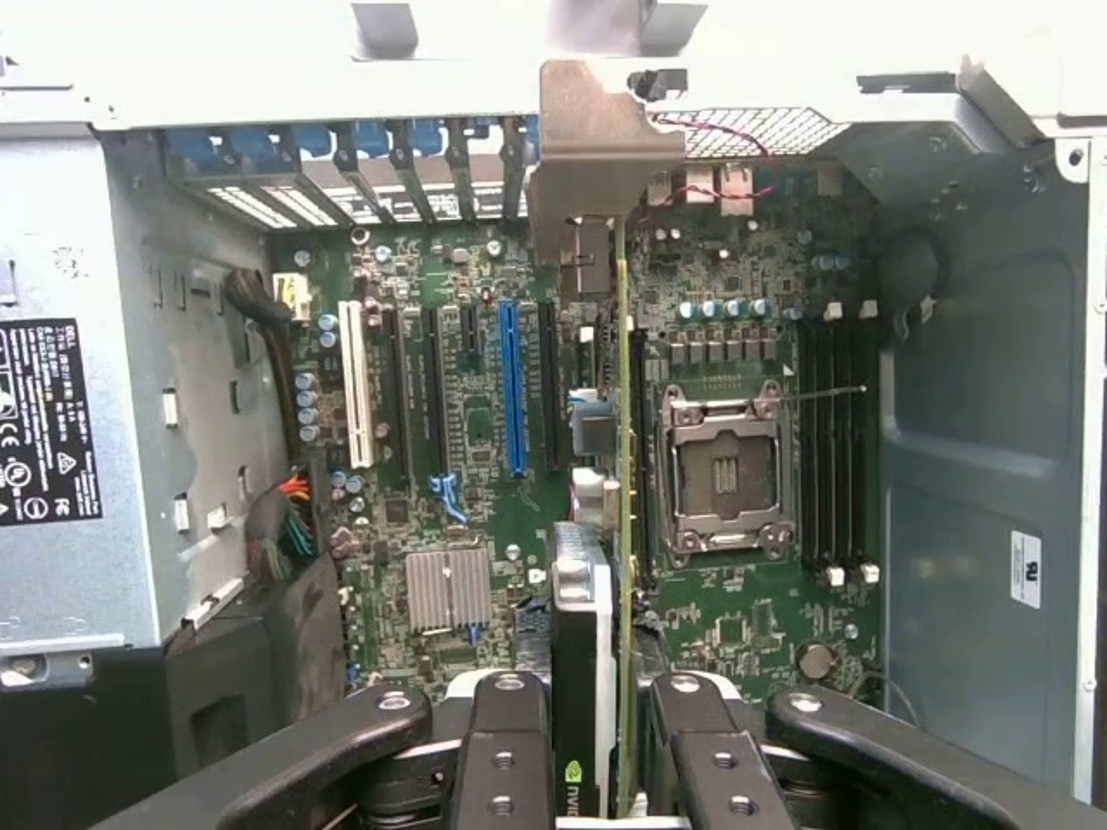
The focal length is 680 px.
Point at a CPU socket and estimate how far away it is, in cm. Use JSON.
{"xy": [723, 453], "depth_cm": 37.9}
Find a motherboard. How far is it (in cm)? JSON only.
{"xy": [459, 402], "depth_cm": 36.8}
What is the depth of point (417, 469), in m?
0.369
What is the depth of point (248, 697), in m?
0.248
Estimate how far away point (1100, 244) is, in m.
0.233
